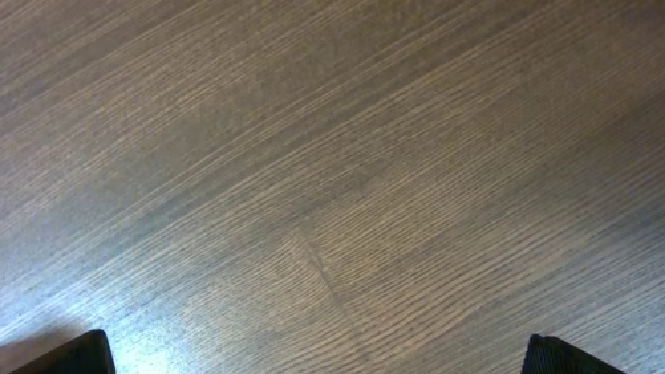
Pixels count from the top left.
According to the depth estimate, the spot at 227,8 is 30 cm from the camera.
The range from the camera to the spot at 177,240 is 28 cm.
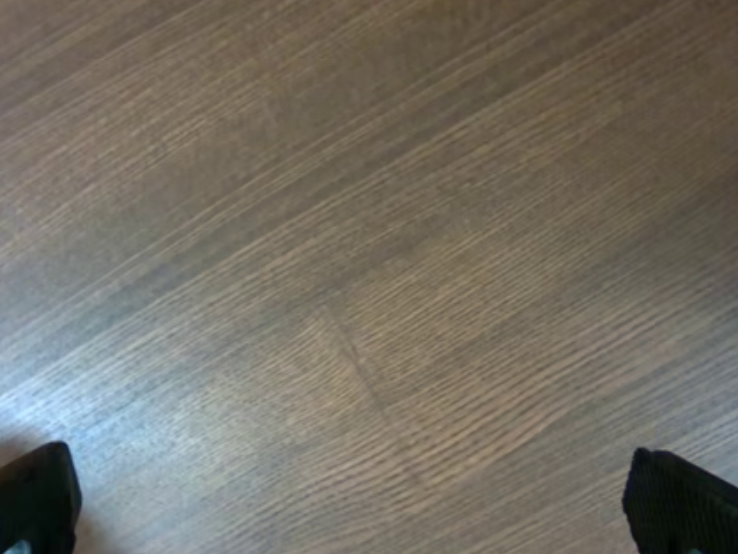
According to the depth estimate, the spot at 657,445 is 26 cm from the camera.
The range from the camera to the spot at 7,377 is 29 cm.
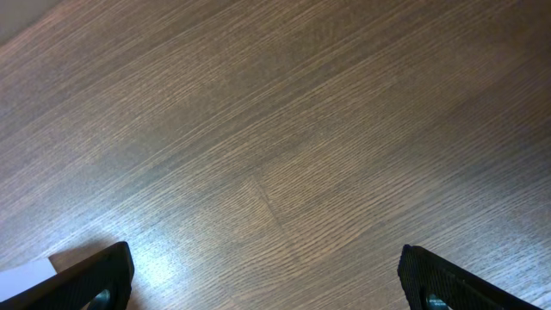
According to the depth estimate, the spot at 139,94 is 30 cm from the camera.
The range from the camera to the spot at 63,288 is 6 cm.
